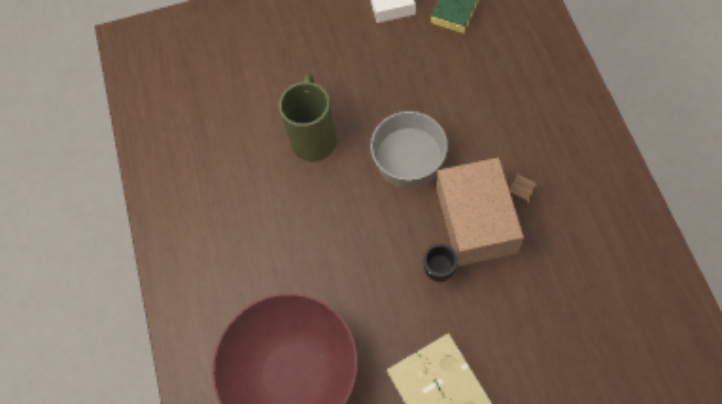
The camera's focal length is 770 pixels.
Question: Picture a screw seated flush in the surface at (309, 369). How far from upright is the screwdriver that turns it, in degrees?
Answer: 0 degrees

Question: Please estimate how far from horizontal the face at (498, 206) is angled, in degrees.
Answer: 0 degrees

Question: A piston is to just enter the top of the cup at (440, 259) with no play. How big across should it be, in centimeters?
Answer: 4cm

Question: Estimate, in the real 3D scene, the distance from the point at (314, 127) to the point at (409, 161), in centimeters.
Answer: 16cm

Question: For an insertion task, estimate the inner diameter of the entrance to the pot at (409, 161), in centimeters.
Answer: 10cm

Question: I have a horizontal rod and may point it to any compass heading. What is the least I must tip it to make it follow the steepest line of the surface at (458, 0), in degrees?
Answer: 0 degrees

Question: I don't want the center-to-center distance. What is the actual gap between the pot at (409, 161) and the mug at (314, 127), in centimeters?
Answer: 6cm

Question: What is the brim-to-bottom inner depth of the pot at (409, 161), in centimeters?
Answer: 4cm

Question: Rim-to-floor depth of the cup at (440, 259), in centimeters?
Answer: 3cm

